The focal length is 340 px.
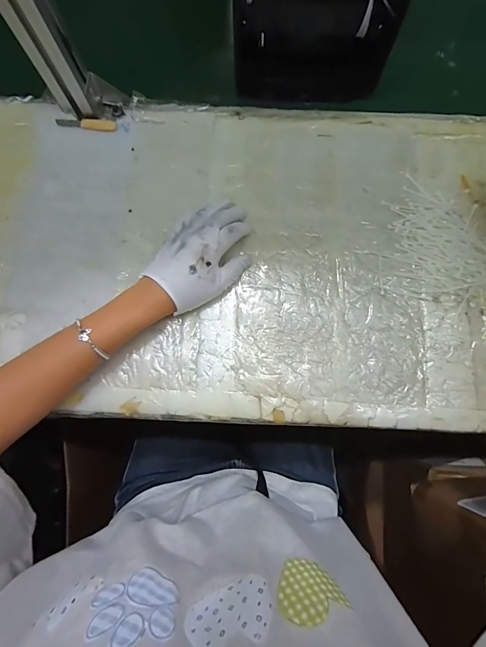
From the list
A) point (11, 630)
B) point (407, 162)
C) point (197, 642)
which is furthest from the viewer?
point (407, 162)

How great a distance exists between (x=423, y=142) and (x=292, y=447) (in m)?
0.496

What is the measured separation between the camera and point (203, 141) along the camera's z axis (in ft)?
1.513

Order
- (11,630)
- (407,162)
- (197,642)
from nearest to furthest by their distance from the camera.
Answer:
(197,642) → (11,630) → (407,162)

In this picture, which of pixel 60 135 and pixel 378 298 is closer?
pixel 378 298

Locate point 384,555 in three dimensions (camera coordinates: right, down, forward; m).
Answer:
(0.340, 0.556, 0.837)

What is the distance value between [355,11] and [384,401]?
0.484m

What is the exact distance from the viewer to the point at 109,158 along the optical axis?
0.457 meters

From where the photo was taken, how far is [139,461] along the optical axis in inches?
22.20

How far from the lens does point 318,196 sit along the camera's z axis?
1.472ft

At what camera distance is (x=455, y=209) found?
436mm

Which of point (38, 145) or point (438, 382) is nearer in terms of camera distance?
point (438, 382)

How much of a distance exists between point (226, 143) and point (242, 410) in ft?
1.153

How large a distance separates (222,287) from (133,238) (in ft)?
0.444

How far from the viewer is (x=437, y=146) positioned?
1.499 feet

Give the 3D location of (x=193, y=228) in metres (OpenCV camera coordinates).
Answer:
(-0.058, -0.111, 0.400)

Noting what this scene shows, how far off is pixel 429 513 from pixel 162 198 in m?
0.653

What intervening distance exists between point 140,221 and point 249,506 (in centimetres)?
36.0

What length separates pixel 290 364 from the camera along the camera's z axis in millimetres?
406

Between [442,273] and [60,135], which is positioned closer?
[442,273]

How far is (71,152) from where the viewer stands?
458 mm

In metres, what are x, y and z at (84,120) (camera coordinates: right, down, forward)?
(-0.216, -0.278, 0.466)

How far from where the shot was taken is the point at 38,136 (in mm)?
463
